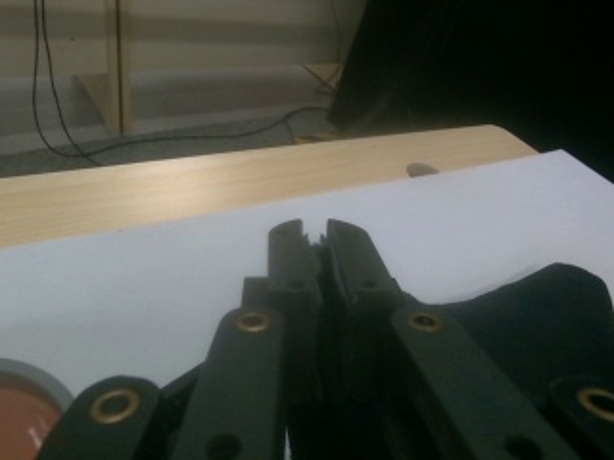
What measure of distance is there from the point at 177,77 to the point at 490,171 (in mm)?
1700

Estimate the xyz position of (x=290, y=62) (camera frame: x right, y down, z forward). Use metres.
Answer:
(-0.068, -0.667, 1.645)

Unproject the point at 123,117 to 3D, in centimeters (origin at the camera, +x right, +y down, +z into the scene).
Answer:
(-63.5, -38.9, 138.7)

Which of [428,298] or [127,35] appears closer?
[428,298]

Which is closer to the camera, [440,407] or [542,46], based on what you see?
[440,407]

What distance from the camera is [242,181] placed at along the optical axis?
396 millimetres

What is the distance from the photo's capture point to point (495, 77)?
128.8cm

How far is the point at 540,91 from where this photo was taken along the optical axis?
1.188 meters

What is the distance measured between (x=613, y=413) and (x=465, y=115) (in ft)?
4.815

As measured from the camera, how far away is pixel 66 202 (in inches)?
12.38

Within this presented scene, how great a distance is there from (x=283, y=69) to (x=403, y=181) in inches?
77.71

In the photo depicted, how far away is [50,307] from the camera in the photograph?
22.8 centimetres

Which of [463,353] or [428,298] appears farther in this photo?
[428,298]

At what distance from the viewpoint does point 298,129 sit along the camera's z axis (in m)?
1.794

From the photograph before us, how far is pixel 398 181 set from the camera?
434mm

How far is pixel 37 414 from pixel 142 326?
0.107m

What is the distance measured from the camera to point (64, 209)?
0.308 metres
